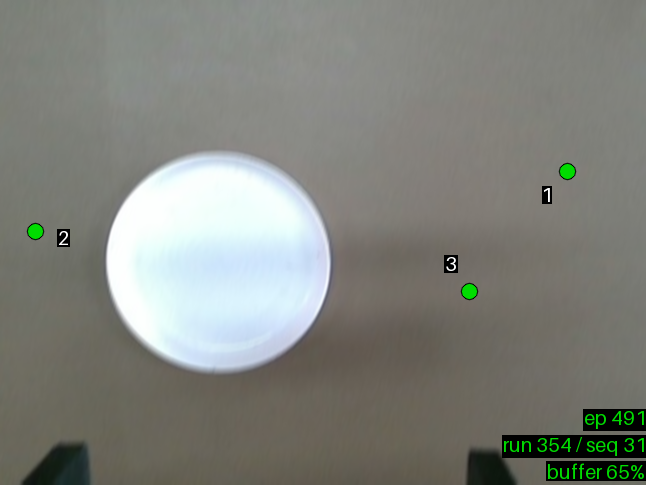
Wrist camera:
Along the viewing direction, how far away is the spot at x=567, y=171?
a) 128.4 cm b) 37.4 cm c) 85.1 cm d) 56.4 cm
d) 56.4 cm

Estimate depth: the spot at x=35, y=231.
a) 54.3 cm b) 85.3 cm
a) 54.3 cm

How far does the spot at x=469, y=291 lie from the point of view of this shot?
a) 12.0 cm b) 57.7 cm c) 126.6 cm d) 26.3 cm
b) 57.7 cm

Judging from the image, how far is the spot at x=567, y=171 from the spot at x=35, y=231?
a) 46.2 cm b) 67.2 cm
a) 46.2 cm

